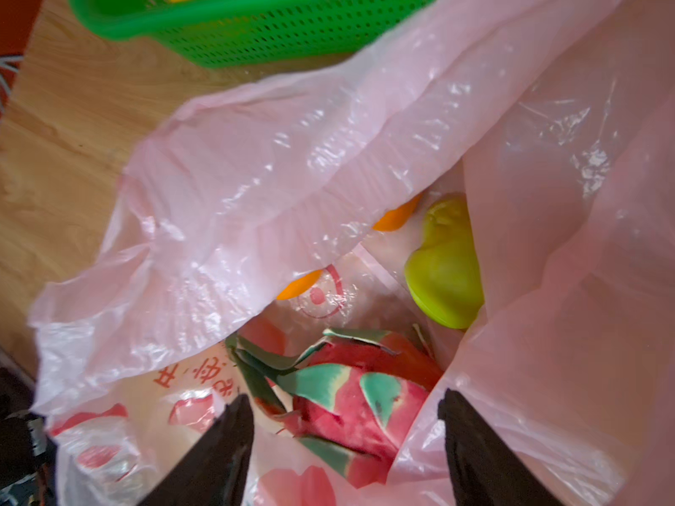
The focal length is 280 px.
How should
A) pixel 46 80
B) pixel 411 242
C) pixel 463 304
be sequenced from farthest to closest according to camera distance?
pixel 46 80 > pixel 411 242 > pixel 463 304

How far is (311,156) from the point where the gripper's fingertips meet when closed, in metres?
0.08

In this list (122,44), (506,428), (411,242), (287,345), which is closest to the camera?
(506,428)

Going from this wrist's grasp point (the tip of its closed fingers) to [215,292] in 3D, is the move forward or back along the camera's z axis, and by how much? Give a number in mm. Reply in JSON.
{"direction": "forward", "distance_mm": 47}

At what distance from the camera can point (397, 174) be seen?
9.8 cm

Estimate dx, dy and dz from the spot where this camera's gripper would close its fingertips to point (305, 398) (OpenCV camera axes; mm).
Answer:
(-22, 37, 84)

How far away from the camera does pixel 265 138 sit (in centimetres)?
10.3

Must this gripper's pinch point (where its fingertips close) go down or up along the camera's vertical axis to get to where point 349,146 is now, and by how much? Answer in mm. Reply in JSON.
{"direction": "up", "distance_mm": 83}

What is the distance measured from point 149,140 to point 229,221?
5.3 cm

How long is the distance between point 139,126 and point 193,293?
0.28 metres

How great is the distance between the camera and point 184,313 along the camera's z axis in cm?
14.9

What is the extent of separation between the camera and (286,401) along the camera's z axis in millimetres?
194

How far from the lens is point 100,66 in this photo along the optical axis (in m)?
0.35

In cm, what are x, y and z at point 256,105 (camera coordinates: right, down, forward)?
(-3.0, -5.1, 10.5)

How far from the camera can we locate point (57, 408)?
15.2 cm

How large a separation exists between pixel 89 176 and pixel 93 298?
0.29 m

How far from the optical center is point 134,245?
0.482ft

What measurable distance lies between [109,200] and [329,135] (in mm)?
352

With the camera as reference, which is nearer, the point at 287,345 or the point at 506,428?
the point at 506,428

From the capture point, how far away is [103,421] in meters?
0.17

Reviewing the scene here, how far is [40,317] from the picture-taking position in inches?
5.20

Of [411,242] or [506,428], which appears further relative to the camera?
[411,242]

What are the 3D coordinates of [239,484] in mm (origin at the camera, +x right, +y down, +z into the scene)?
(-28, 62, 85)

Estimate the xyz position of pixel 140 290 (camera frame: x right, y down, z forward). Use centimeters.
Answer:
(-9.3, 1.6, 13.9)

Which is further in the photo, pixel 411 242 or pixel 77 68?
pixel 77 68

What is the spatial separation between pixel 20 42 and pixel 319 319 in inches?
23.17

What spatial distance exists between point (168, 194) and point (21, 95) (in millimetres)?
483
